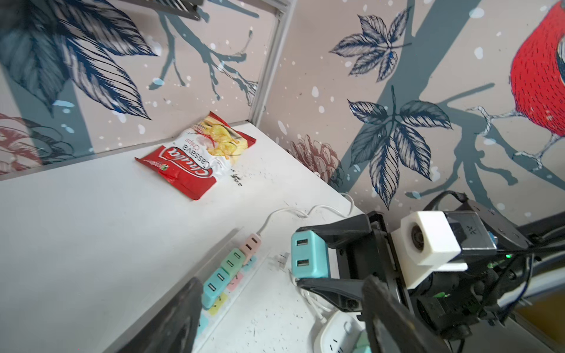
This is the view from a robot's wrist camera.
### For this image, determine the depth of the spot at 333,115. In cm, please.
69.5 cm

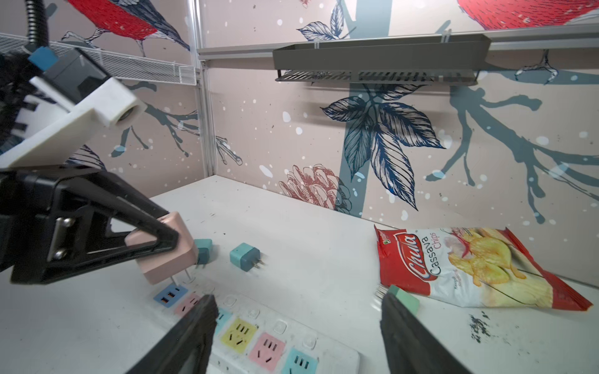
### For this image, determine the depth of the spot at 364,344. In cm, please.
29.3 cm

